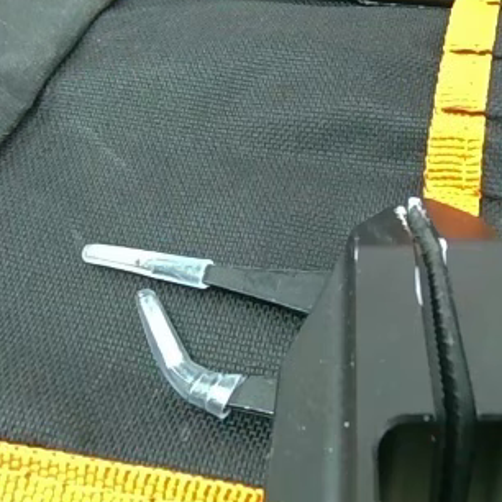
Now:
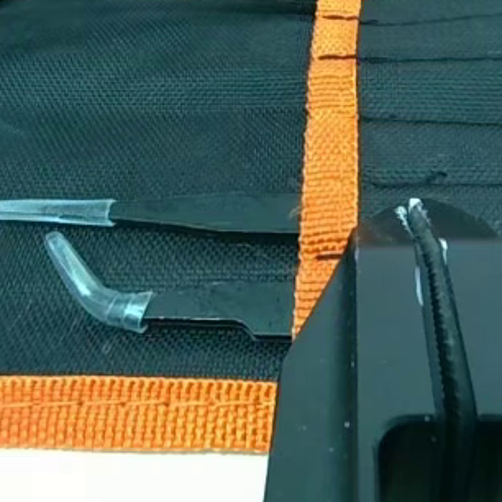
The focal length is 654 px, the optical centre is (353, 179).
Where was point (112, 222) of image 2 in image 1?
[205, 285]
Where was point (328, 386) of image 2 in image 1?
on the gripper
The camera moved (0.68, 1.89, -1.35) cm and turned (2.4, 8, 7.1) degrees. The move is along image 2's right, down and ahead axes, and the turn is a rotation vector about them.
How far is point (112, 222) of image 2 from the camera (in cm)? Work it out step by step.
Match in image 1: (205, 285)
Lens distortion: small
With the camera's turn undone = (205, 285) rotated by (-2.4, -8, -7.1) degrees = (121, 343)
Shift in y = 343 - 222 = 121 px
Pixels from centre = 343 - 179 = 164 px
Depth = (focal length × move down - pixels from centre × move ahead) / shift = (654 × 1.89 - 164 × (-1.35)) / 121 = (1236.06 - (-221.4)) / 121 = 1457.46 / 121 = 12.0 cm
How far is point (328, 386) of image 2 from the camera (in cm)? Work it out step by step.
Match in image 1: it moves with the camera, so can't triangulate
Depth by eye ≈ 6.2 cm
